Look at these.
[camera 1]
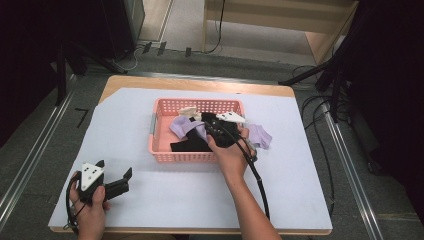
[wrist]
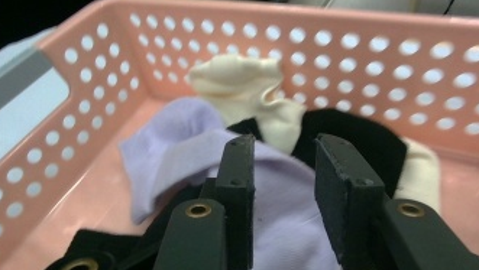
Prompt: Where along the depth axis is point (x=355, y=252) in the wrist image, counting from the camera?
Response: about 7.8 centimetres

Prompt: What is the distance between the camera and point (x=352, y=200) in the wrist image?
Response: about 7.4 centimetres

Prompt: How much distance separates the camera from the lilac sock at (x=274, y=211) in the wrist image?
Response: about 13.4 centimetres

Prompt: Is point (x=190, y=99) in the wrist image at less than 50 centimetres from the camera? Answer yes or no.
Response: yes

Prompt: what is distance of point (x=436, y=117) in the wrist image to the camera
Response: about 17.4 centimetres

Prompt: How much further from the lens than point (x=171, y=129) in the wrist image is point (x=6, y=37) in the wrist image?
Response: about 88.4 centimetres

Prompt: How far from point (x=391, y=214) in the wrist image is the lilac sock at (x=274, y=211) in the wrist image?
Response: about 7.2 centimetres

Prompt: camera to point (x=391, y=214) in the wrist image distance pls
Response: about 6.6 centimetres

